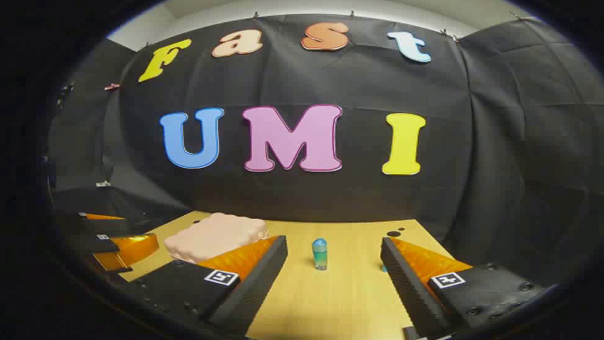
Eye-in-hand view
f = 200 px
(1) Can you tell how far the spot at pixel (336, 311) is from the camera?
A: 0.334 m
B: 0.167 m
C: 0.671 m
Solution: A
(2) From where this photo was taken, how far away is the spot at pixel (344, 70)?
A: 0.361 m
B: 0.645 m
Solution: B
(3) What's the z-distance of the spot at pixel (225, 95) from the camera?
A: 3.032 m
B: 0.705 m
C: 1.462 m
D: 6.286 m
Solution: B
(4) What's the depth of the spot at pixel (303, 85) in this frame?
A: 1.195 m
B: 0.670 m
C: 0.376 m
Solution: B
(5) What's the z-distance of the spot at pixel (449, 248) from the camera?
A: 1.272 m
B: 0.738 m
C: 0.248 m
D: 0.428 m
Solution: B
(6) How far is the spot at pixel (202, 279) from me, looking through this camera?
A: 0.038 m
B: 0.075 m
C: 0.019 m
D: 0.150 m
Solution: B
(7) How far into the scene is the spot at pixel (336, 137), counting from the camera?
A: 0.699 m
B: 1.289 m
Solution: A
